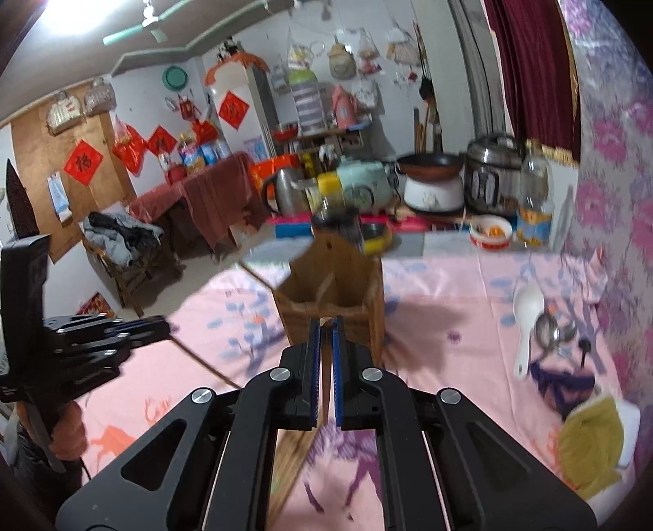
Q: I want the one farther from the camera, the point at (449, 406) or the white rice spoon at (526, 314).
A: The white rice spoon at (526, 314).
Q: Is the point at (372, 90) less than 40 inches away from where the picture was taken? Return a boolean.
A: False
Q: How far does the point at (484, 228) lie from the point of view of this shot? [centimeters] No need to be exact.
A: 57 centimeters.
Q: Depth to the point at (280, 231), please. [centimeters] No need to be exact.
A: 111 centimeters.
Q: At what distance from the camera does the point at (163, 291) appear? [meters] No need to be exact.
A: 1.81 meters.
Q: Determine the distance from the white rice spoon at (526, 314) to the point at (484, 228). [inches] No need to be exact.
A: 12 inches.
